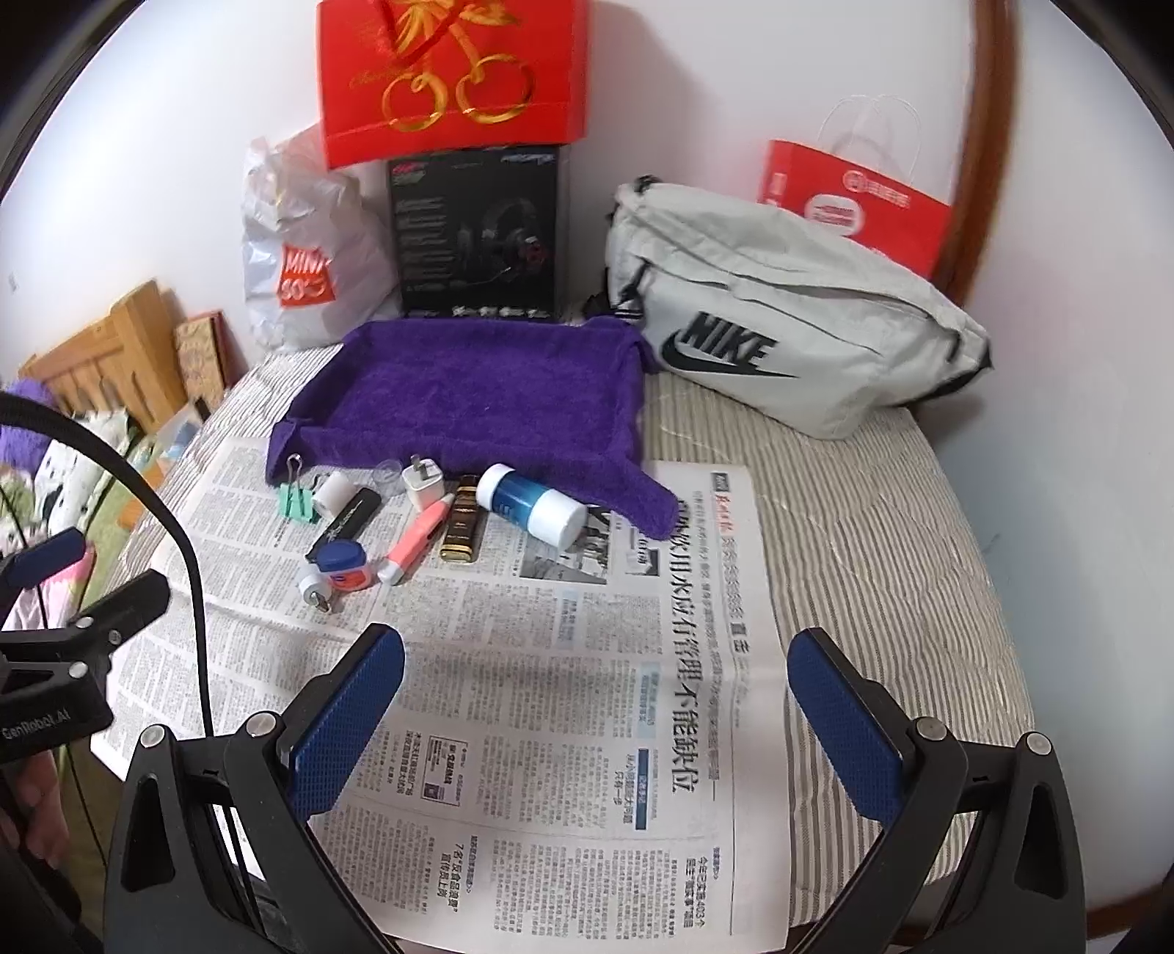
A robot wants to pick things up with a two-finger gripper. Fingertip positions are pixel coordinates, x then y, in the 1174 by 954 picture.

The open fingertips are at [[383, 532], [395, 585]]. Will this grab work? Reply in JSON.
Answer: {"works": false, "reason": "slips"}

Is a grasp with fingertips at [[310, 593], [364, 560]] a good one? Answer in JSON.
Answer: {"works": false, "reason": "too_narrow"}

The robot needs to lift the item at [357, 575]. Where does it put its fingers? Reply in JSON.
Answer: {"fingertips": [[289, 602], [387, 553]]}

